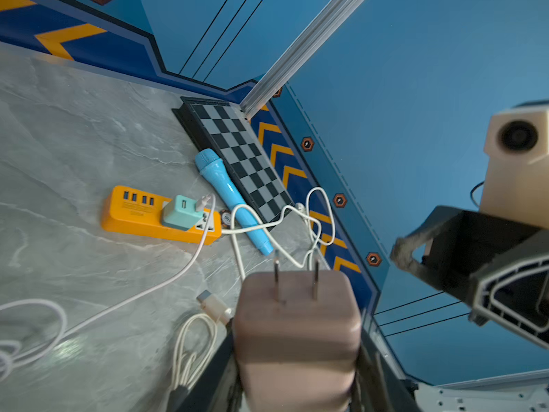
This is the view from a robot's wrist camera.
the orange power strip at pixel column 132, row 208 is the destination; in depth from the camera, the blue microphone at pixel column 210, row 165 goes closer
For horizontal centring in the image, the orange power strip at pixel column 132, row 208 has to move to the right.
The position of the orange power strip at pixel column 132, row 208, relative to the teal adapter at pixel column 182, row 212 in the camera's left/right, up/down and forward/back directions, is 6.4 centimeters to the left, 0.5 centimeters up and 0.5 centimeters back.
